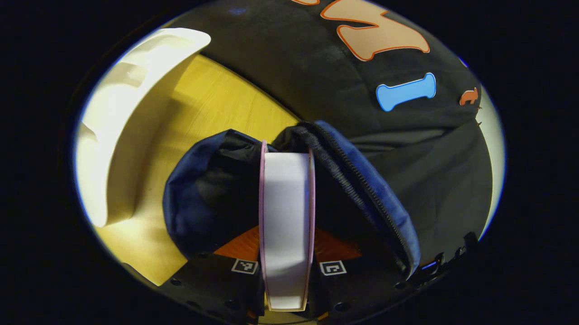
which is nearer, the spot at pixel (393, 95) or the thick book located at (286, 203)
the thick book located at (286, 203)
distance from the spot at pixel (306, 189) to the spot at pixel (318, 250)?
approx. 5 centimeters
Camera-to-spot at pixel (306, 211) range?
approx. 9 centimeters
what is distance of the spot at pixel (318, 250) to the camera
approx. 8 centimeters
